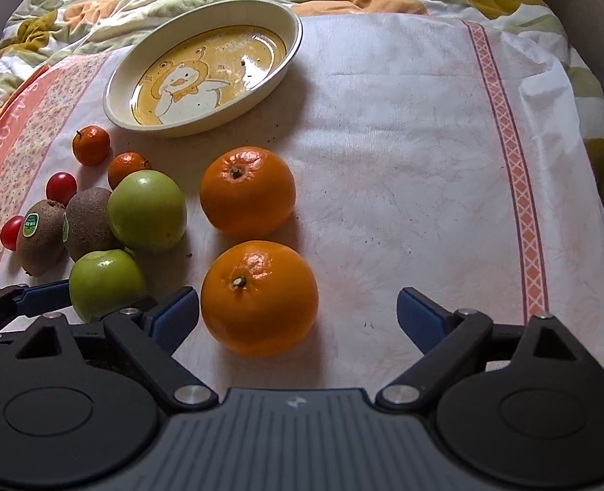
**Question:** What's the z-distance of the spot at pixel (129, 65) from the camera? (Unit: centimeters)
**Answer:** The spot at pixel (129, 65) has a depth from the camera of 31 centimeters.

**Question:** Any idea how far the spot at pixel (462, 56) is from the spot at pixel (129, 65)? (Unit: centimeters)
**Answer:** The spot at pixel (462, 56) and the spot at pixel (129, 65) sit about 34 centimeters from each other.

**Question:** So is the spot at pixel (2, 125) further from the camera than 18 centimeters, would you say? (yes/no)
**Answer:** yes

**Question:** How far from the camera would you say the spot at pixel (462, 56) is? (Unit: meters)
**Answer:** Measured from the camera, the spot at pixel (462, 56) is 0.27 meters away.

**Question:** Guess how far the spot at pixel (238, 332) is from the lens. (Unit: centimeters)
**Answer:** The spot at pixel (238, 332) is at a depth of 16 centimeters.

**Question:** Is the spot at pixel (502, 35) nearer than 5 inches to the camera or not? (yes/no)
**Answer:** no

